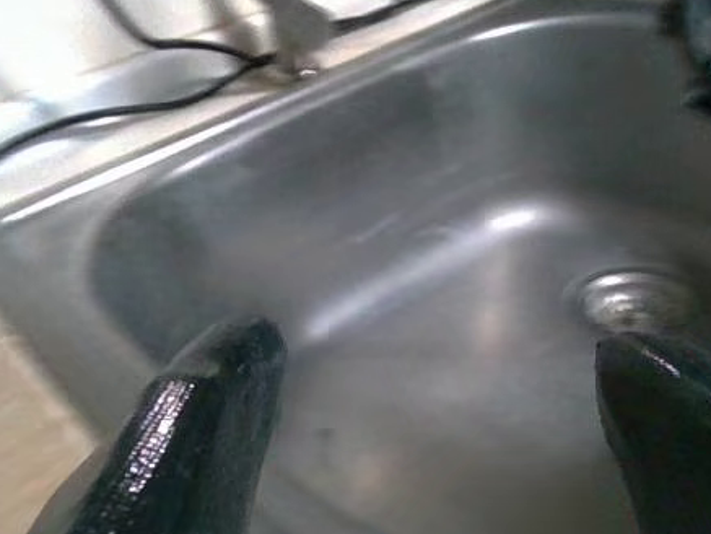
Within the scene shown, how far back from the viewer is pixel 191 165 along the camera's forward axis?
0.417 m

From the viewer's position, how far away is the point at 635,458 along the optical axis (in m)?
0.088

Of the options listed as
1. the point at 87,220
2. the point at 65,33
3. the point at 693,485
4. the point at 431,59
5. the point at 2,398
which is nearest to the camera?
the point at 693,485

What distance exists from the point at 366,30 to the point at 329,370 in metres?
0.295

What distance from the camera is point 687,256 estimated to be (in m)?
0.540

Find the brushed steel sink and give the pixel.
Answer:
[511, 313]

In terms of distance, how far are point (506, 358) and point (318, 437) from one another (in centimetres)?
15.6

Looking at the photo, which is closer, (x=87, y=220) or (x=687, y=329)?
(x=87, y=220)

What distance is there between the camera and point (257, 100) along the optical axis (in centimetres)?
46.8

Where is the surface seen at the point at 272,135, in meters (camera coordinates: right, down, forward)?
(-0.055, -0.088, 0.452)

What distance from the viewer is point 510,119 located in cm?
57.3

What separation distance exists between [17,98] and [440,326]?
1.105 feet

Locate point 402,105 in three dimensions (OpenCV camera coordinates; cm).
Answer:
(3.8, -12.5, 51.7)

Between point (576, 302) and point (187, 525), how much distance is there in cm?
52.0

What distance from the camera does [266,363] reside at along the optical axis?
0.322 ft

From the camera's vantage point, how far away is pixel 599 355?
0.101 m

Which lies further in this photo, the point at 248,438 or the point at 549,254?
the point at 549,254

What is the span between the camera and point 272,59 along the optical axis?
1.687 feet
